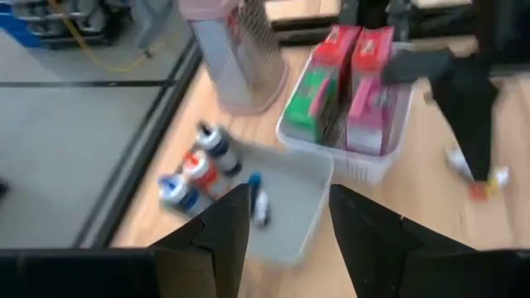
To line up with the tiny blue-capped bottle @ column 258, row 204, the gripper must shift left.
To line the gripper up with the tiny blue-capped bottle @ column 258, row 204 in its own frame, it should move 2 cm to the left and 14 cm down.
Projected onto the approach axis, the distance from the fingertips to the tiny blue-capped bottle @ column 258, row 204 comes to 24 cm.
